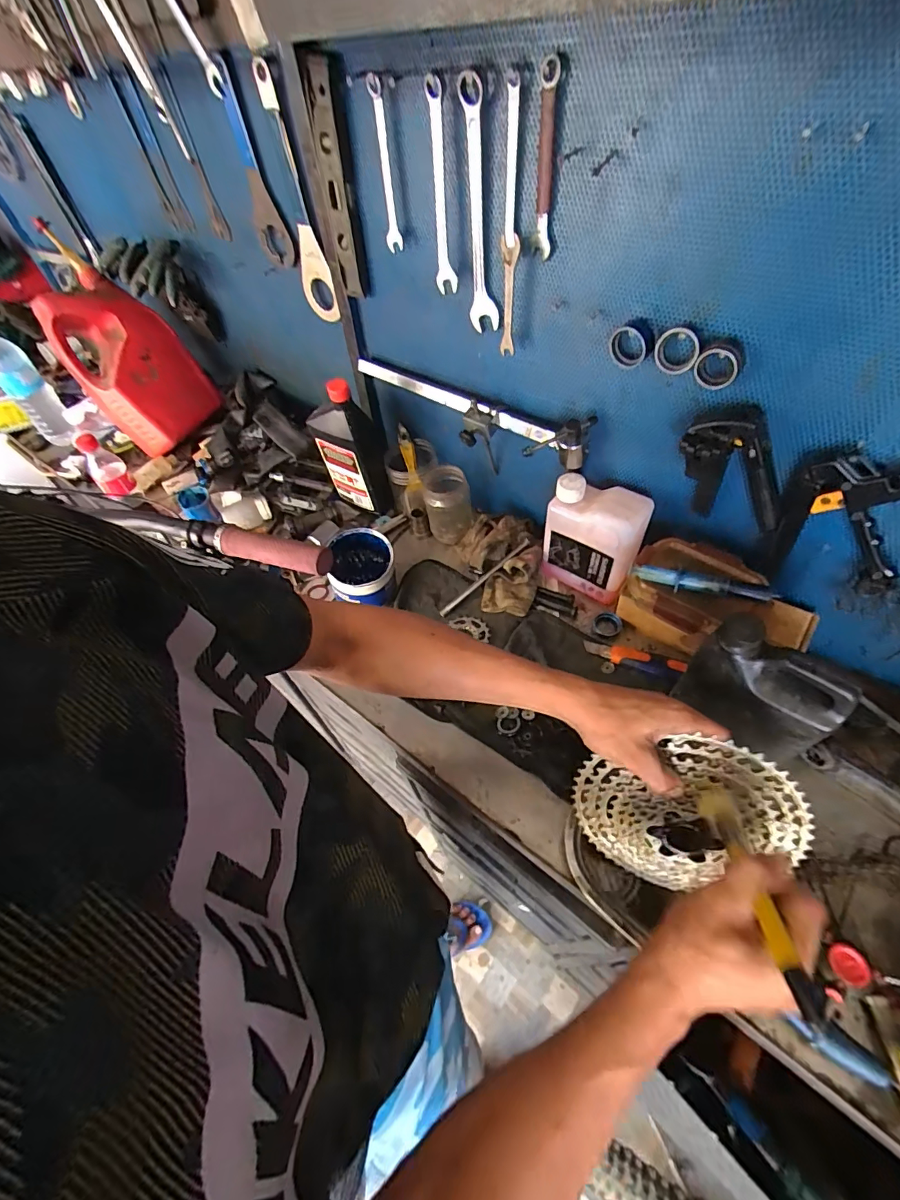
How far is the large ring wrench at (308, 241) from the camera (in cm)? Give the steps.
Opposite edges: (259, 55), (328, 323)
Actual size across the view ≈ 37.2 cm
Size in pixels = √((328 − 259)² + (323 − 55)²) = 277 px
Focal length ≈ 470 px
Distance from the camera = focal length × actual size ÷ size in pixels = 470 × 37.2 ÷ 277 = 63.1 cm
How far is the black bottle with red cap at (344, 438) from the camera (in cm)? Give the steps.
Opposite edges: (326, 382), (386, 514)
Actual size across the view ≈ 23.8 cm
Size in pixels = √((386 − 326)² + (514 − 382)²) = 145 px
Distance from the camera = focal length × actual size ÷ size in pixels = 470 × 23.8 ÷ 145 = 77.1 cm
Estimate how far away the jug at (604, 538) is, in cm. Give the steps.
Opposite edges: (615, 486), (575, 593)
Actual size across the view ≈ 16.0 cm
Size in pixels = √((615 − 575)² + (593 − 486)²) = 114 px
Distance from the camera = focal length × actual size ÷ size in pixels = 470 × 16.0 ÷ 114 = 66.0 cm
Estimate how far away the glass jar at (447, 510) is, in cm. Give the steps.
Opposite edges: (438, 465), (455, 544)
Actual size across the view ≈ 13.4 cm
Size in pixels = √((455 − 438)² + (544 − 465)²) = 81 px
Distance from the camera = focal length × actual size ÷ size in pixels = 470 × 13.4 ÷ 81 = 77.8 cm
